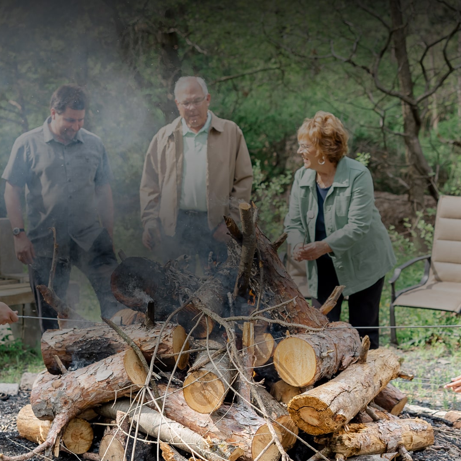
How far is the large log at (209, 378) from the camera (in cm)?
273.8
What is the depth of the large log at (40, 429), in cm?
291.0
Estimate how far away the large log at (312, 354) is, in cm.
282.2
